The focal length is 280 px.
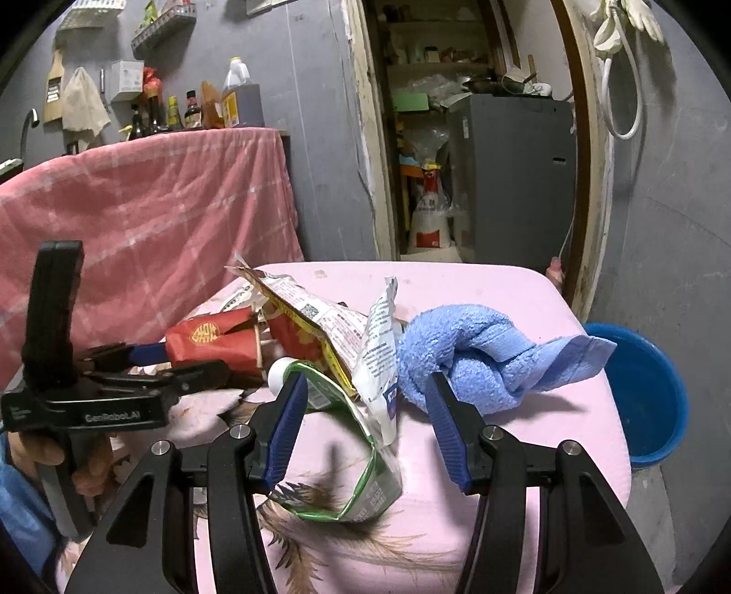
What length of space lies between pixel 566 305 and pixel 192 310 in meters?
0.485

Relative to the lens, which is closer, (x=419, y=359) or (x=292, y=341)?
(x=419, y=359)

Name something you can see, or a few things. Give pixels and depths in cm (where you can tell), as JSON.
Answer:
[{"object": "green carton", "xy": [366, 475], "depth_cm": 8.5}, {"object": "crinkled white printed wrapper", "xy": [373, 352], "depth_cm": 14.7}, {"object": "fluffy blue towel", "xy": [484, 361], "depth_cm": 14.1}, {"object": "round blue plastic basin", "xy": [649, 389]}]

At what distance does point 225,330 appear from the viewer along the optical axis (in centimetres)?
20.1

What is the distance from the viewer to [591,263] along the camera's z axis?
0.706 metres

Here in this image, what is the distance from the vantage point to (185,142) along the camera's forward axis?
321 mm

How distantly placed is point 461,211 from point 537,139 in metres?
0.572

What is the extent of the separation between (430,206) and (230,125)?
1267 millimetres

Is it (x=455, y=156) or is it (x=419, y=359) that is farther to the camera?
(x=455, y=156)

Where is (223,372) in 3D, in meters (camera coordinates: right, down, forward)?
(-0.094, 0.046, 0.170)

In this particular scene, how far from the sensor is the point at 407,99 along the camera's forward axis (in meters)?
1.430

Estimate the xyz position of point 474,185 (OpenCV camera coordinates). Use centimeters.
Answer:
(45.6, -48.6, 100.6)

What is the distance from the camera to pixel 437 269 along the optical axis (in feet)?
1.139

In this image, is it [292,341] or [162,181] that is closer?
[292,341]

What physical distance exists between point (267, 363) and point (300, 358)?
2.7 centimetres

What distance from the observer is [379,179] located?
72.4 cm

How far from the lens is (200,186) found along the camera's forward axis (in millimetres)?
371

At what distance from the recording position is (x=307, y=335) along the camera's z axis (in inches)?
7.83
